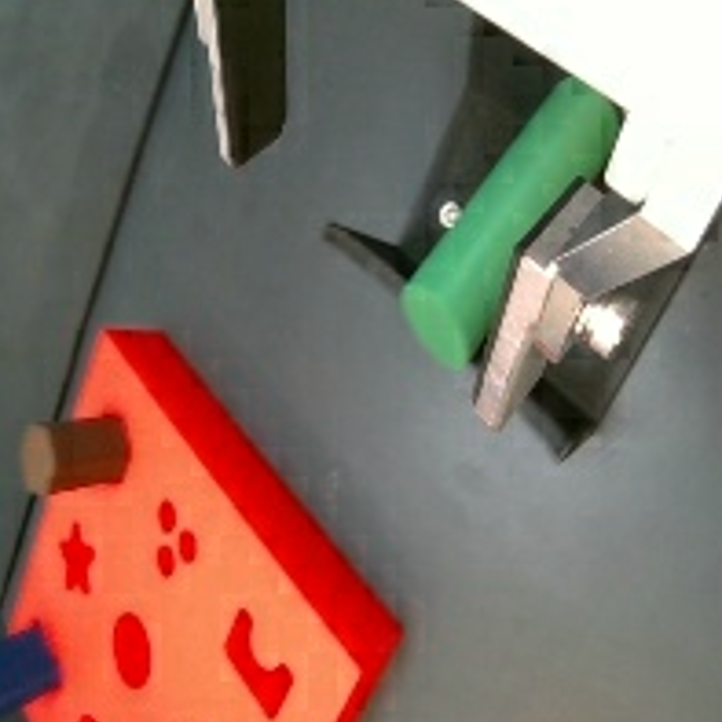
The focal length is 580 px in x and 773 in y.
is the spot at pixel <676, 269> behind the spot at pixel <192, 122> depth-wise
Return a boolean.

false

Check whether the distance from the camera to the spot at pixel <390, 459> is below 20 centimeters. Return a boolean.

false

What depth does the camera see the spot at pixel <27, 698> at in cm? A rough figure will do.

36 centimeters

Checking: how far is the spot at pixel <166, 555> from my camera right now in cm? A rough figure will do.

34 centimeters

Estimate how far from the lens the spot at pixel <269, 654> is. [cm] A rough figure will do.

30 centimeters

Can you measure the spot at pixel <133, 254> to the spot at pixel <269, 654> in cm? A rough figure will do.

25 centimeters

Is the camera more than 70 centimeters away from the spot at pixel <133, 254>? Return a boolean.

false

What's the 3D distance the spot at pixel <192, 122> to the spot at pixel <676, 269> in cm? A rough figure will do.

30 centimeters

